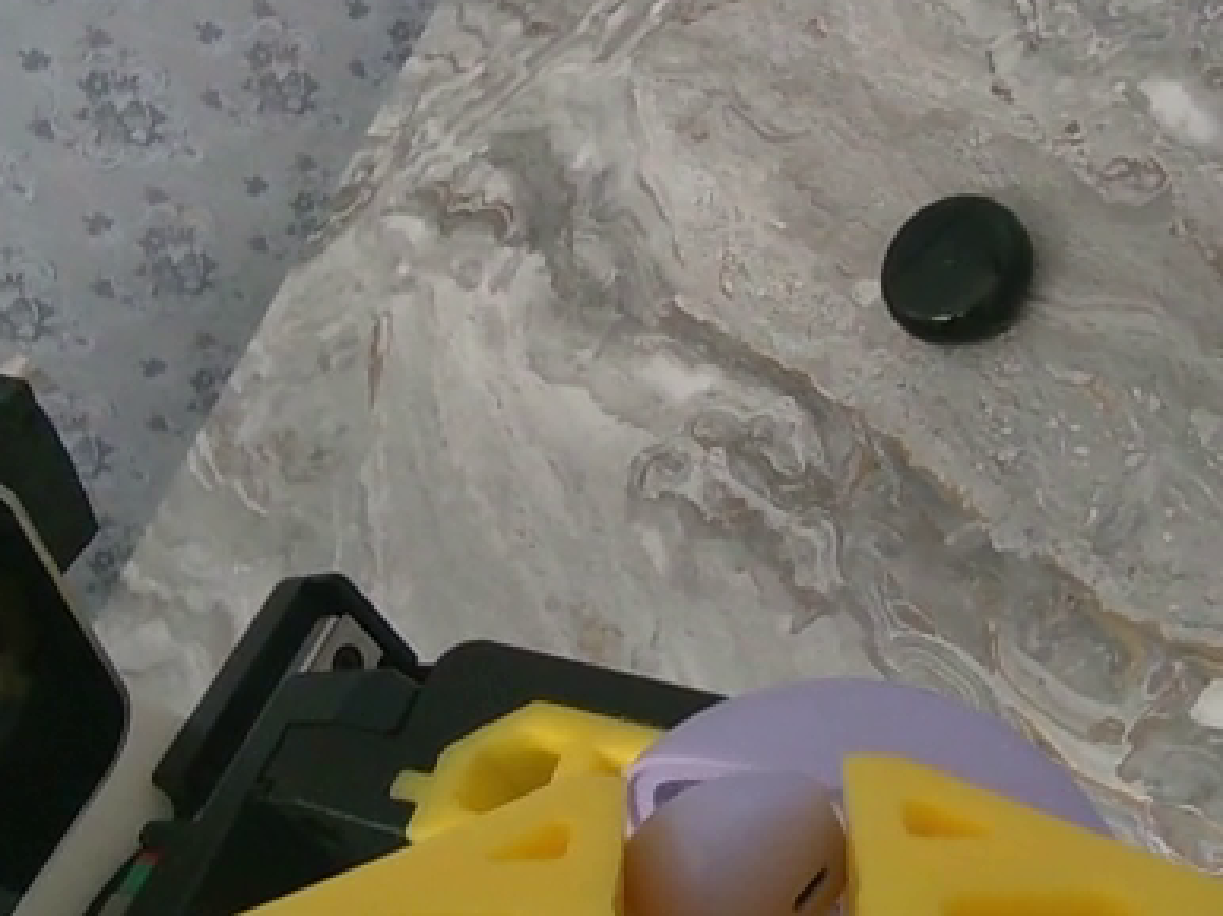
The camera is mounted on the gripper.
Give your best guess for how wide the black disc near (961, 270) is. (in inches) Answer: The real width of the black disc near (961, 270) is roughly 1.8 in.
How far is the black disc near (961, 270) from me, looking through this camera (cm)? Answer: Measured from the camera, the black disc near (961, 270) is 38.0 cm away.
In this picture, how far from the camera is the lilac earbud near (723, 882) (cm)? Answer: From the lens, the lilac earbud near (723, 882) is about 8.2 cm away.
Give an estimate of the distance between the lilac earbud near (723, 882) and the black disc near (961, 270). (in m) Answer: Straight-line distance, the lilac earbud near (723, 882) to the black disc near (961, 270): 0.313 m.
